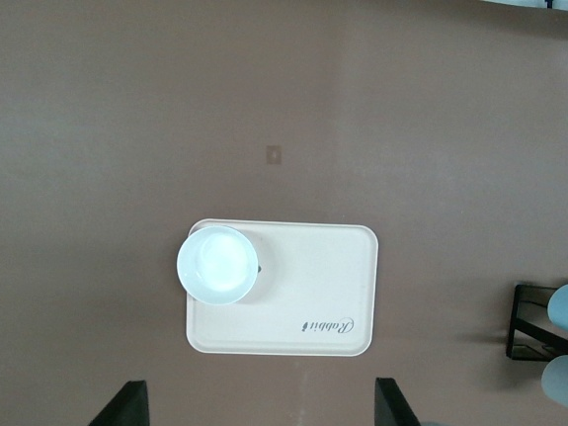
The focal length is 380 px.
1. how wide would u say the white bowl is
0.120 meters
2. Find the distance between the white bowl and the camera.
0.597 meters
